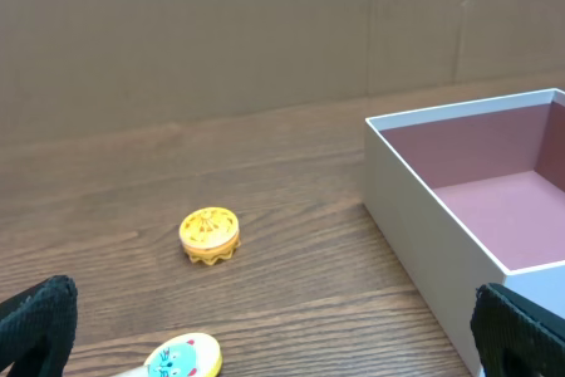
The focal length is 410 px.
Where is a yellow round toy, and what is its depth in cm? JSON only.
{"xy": [210, 228], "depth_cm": 34.8}
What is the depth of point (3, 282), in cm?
34.5
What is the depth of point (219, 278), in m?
0.33
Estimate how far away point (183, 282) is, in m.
0.33
